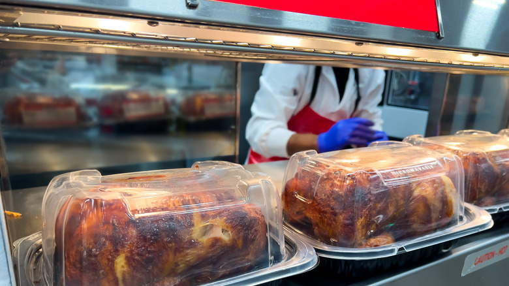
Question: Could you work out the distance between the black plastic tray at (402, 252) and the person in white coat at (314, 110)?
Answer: 62.9 centimeters

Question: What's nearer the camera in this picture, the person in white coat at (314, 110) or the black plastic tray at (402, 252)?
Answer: the black plastic tray

